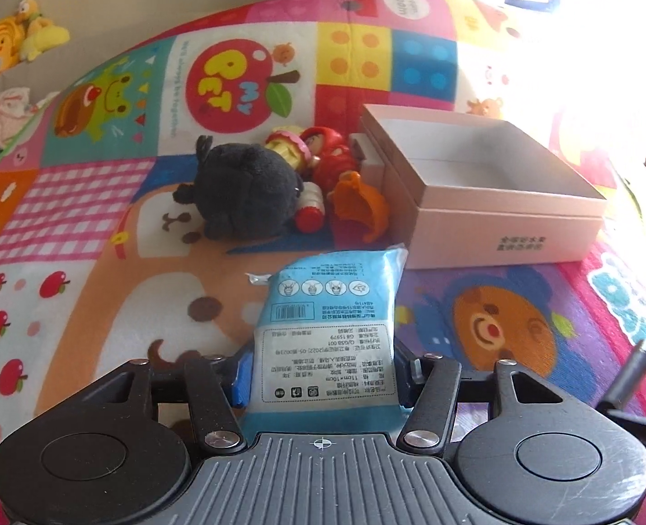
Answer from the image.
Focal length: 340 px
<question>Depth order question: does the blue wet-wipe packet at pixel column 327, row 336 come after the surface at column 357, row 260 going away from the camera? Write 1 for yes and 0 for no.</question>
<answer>0</answer>
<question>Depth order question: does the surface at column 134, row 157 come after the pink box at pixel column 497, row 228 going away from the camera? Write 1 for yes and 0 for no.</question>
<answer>1</answer>
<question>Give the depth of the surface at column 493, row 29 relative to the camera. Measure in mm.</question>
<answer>386mm</answer>
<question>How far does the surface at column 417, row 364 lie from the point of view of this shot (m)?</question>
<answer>0.104m</answer>
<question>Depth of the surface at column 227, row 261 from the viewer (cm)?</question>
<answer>24.3cm</answer>
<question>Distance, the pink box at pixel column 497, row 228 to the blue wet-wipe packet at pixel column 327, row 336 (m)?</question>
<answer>0.166m</answer>
